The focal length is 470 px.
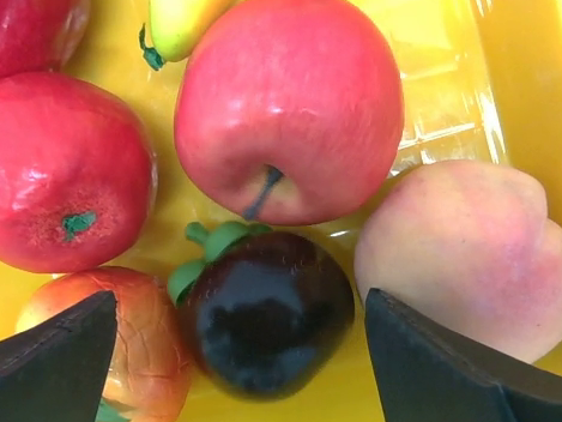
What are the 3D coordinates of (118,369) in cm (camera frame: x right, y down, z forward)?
(-5.7, 5.5, 15.7)

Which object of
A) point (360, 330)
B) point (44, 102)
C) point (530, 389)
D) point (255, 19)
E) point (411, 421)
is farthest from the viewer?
point (360, 330)

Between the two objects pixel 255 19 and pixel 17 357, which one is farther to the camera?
pixel 255 19

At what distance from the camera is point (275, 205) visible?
15.6cm

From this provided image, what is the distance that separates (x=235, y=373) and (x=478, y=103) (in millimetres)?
143

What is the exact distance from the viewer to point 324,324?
6.34 inches

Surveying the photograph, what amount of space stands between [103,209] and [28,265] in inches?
1.44

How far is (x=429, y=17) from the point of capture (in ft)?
0.654

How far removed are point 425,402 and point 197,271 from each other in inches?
4.15

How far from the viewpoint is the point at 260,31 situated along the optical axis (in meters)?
0.134

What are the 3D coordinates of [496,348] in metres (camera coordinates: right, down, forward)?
(0.062, 0.040, 0.137)

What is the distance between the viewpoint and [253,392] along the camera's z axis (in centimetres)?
16.3

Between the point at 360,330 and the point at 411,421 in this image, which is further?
the point at 360,330

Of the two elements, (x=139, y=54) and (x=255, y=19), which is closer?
(x=255, y=19)

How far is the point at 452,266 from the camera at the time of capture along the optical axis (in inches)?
5.33

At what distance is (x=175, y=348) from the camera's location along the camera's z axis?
17.2 cm

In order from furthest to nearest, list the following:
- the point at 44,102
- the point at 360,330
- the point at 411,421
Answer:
the point at 360,330 → the point at 44,102 → the point at 411,421

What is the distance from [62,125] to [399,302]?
122 mm

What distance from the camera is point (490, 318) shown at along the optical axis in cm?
13.5

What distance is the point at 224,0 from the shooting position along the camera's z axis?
16.2 centimetres

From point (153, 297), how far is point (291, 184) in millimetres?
73

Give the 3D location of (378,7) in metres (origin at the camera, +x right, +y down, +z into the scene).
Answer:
(0.039, -0.083, 0.202)
